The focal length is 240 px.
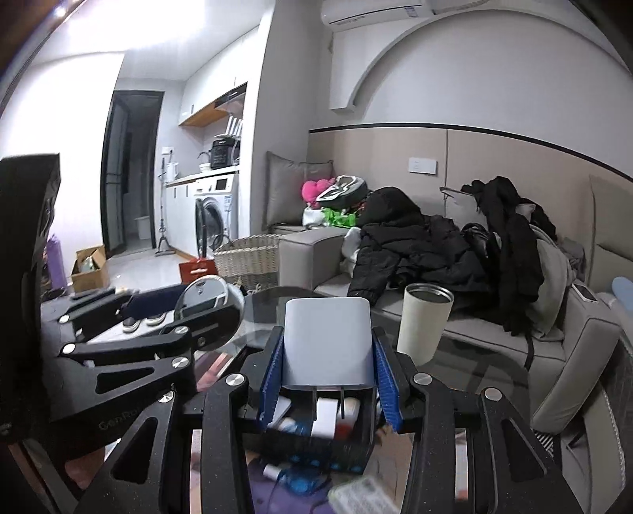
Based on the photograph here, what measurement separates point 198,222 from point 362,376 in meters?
1.997

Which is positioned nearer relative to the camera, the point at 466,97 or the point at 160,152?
the point at 466,97

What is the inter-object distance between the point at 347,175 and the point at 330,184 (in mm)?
212

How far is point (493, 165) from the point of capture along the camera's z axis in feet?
3.364

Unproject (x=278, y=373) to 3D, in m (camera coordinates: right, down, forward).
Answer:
(-0.021, 0.042, 0.096)

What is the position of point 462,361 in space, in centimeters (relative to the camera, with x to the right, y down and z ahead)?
(26.4, 17.0, 40.3)

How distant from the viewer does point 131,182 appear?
7.996 ft

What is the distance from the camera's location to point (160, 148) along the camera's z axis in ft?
7.245

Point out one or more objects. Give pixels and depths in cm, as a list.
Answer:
- white charger plug [328, 342]: 10.8 cm
- lid [207, 295]: 15.9 cm

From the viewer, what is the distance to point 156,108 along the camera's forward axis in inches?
78.39

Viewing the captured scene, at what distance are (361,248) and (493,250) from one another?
0.561m

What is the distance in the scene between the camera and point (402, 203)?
108.5 centimetres

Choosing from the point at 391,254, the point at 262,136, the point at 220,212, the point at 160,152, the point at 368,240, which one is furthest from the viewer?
the point at 160,152

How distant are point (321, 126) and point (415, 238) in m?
1.249

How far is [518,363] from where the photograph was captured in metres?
0.366

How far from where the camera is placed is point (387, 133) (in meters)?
1.352

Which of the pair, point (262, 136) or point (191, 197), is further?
point (191, 197)

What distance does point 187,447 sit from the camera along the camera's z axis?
2.24 inches
